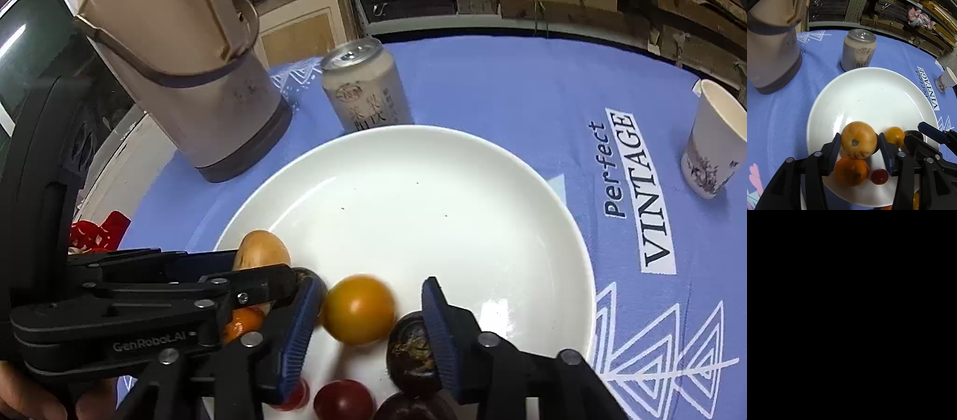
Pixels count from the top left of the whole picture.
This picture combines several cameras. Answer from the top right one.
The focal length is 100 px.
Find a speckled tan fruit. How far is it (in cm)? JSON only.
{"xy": [859, 140], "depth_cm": 10.6}
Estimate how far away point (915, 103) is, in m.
0.209
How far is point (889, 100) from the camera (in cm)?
20.3
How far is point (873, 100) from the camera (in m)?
0.195
